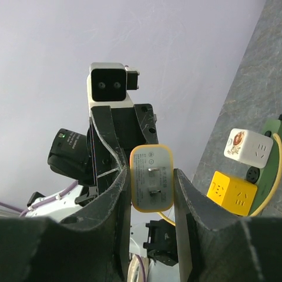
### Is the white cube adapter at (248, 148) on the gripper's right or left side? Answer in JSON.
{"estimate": "right"}

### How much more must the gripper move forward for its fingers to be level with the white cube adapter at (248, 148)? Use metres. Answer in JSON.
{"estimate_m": 0.162}

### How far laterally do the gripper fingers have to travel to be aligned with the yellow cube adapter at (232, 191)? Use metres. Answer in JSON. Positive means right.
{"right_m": 0.132}

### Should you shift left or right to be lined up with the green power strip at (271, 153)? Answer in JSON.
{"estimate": "right"}

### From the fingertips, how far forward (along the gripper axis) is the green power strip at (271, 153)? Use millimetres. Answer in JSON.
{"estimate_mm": 164}

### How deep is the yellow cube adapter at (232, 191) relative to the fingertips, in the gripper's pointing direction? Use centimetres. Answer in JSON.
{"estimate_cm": 11.0}

